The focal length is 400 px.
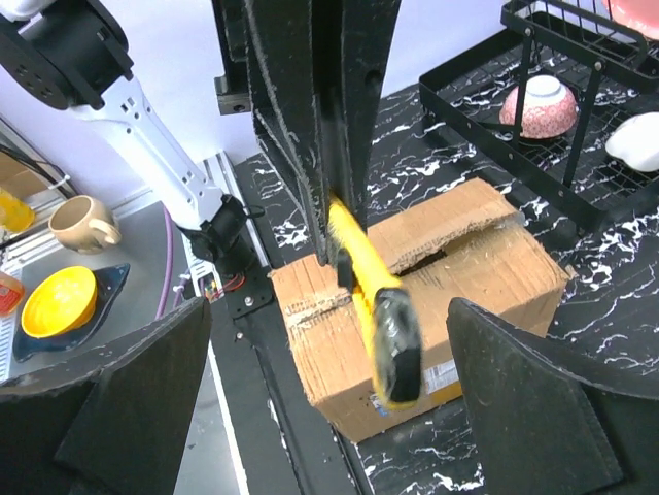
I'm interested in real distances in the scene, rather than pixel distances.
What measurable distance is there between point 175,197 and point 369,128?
0.385m

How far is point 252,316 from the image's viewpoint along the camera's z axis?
607mm

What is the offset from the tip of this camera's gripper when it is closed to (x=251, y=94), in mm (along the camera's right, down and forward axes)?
(-34, -88, 27)

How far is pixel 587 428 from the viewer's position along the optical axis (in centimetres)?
6.7

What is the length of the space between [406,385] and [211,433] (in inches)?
19.84

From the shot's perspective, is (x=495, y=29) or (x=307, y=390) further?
(x=495, y=29)

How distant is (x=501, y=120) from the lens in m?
0.677

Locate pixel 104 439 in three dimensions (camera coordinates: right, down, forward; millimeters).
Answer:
(-45, 37, 79)

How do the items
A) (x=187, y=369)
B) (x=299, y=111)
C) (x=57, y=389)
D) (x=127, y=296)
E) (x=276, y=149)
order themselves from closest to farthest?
1. (x=57, y=389)
2. (x=187, y=369)
3. (x=299, y=111)
4. (x=276, y=149)
5. (x=127, y=296)

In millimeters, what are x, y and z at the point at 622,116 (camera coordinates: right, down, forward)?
(479, -225, 662)

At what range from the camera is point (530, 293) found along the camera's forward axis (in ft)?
1.131

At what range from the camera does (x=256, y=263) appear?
2.157 feet

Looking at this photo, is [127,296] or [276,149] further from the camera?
[127,296]

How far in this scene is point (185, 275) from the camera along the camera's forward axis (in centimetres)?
68.8

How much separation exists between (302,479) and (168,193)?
372 mm

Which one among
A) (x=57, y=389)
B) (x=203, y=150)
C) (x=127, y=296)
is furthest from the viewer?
(x=203, y=150)

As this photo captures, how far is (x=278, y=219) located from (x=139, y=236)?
0.933ft

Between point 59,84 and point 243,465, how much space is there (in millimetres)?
452

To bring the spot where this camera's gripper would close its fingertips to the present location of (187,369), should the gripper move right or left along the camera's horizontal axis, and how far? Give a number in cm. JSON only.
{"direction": "left", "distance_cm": 4.3}

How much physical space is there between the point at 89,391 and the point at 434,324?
12.15 inches

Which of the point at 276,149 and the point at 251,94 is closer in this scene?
the point at 251,94

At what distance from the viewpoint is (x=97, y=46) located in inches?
14.40

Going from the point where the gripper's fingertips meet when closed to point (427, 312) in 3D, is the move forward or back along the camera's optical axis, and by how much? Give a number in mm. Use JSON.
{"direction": "forward", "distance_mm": 208}

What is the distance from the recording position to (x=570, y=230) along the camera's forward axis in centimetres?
56.7

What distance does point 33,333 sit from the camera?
0.618 m

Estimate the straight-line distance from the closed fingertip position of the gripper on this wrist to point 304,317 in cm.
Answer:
23.7

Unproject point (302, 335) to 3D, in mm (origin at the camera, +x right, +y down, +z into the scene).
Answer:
(-29, 77, 372)
